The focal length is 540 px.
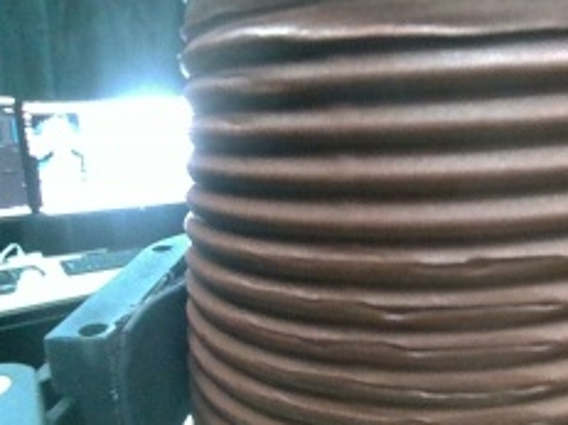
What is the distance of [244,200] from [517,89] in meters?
0.032

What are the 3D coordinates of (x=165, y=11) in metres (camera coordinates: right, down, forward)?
(-0.411, -0.721, 2.026)

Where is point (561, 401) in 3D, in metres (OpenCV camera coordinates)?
(0.030, 0.021, 0.053)

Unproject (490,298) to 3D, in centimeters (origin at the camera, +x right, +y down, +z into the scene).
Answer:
(2.1, 0.9, 5.2)

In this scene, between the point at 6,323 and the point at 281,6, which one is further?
the point at 6,323

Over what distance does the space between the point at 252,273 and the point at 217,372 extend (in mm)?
14

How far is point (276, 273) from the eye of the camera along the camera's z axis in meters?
0.061

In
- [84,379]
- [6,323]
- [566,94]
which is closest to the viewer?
[566,94]

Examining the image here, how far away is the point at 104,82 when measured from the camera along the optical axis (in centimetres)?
195.0

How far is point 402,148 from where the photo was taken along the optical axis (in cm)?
5.3

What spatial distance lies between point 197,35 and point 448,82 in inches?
1.23

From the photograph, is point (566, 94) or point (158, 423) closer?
point (566, 94)

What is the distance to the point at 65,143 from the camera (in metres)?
1.764

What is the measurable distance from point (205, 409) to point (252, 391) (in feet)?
0.039

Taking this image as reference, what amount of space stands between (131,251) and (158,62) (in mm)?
710

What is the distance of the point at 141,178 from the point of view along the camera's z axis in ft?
6.170

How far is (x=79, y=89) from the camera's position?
6.286 feet

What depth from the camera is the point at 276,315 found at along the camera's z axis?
61 millimetres

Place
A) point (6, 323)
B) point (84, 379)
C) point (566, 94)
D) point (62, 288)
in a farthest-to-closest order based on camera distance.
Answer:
point (6, 323), point (62, 288), point (84, 379), point (566, 94)

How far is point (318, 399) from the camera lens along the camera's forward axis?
0.059 m

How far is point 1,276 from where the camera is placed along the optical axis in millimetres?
1508

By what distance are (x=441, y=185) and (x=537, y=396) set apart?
0.025 metres

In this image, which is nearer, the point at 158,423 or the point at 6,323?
the point at 158,423
